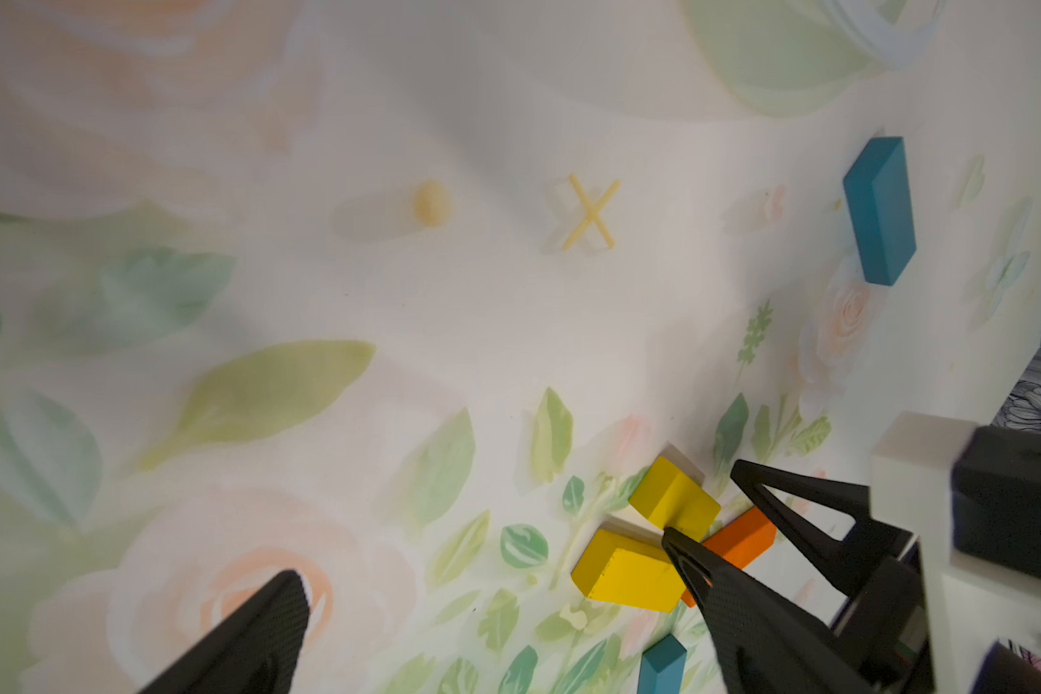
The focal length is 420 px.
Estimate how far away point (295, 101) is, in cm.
10.3
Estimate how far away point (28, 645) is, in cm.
11.2
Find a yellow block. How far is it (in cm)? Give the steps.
Location: (623, 571)
Edge pixels: (622, 604), (639, 542)
Apparent span = sqrt((639 - 622)^2 + (604 - 542)^2) = 64 px
Actual span: about 3.4 cm
Distance = focal length * actual span / apparent span = 420 * 3.4 / 64 = 22.3 cm
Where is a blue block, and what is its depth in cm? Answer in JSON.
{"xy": [877, 178], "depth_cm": 22.5}
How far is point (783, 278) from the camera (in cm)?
23.0
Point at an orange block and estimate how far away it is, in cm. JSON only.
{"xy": [744, 540], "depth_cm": 28.1}
